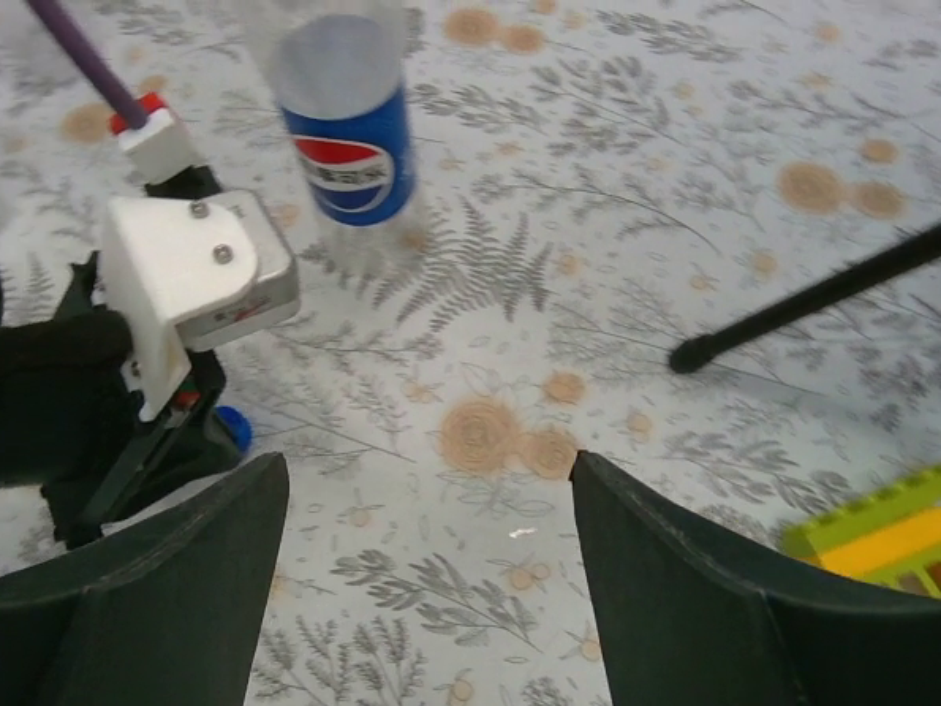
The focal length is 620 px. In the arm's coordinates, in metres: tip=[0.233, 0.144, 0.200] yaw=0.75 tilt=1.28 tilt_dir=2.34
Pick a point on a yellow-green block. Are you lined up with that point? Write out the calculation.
Yellow-green block: pixel (875, 537)
Going straight down, the gripper lands at: (462, 566)
Error right in the image ≈ 0.189 m
Error up in the image ≈ 0.007 m
Image right, in the arm's axes = (cos(yaw), sin(yaw)) = (cos(0.75), sin(0.75)) = (0.732, 0.682)
Image up, in the arm's axes = (-sin(yaw), cos(yaw)) = (-0.682, 0.732)
Move = error right * image right + error up * image up = 0.189 * (0.732, 0.682) + 0.007 * (-0.682, 0.732) = (0.134, 0.134) m
Goal = tip + move = (0.233, 0.144) + (0.134, 0.134) = (0.367, 0.278) m
Length of the move = sqrt(0.134^2 + 0.134^2) = 0.190 m
Lined up (within 0.02 m)? 0.190 >= 0.02, so no
